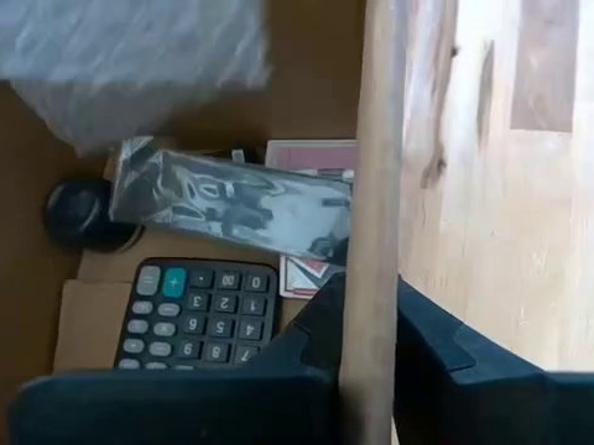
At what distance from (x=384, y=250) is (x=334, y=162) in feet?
0.643

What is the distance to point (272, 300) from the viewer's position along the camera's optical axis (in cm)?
23.6

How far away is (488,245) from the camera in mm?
291

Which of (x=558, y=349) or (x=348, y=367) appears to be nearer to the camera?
(x=348, y=367)

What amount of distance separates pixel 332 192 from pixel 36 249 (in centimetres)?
19.3

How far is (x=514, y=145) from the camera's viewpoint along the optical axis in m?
0.302

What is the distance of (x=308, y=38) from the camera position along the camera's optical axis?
19.1 cm

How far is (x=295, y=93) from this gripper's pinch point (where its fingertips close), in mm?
154

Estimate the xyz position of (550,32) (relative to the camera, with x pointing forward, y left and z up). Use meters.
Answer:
(0.314, -0.206, 0.155)

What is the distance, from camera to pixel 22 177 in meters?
0.250

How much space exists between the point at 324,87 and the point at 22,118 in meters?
0.182

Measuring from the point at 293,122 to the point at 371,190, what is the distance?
0.200 meters

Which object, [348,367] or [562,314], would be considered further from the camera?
[562,314]

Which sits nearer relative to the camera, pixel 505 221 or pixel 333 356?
pixel 333 356

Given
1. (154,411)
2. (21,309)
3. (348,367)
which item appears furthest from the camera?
(21,309)

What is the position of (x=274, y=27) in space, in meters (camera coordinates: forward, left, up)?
(0.188, 0.010, 0.091)

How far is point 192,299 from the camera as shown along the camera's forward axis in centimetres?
24.8

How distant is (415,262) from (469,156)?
9.5 cm

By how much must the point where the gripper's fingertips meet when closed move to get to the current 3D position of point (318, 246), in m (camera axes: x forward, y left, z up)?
(0.119, 0.003, 0.006)

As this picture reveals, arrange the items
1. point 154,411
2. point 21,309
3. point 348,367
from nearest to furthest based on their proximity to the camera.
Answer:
point 154,411
point 348,367
point 21,309

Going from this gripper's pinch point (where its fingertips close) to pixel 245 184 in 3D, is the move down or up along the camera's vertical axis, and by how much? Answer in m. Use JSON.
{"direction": "up", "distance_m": 0.042}

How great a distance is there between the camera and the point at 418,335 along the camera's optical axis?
7.0 cm

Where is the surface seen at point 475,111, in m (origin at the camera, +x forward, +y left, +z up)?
(0.317, -0.145, 0.090)

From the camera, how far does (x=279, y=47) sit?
0.653 feet

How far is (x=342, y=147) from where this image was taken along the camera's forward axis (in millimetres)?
259

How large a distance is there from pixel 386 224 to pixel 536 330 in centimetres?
26.5

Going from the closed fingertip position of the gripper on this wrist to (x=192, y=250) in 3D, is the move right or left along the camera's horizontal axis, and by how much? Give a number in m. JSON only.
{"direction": "left", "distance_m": 0.084}
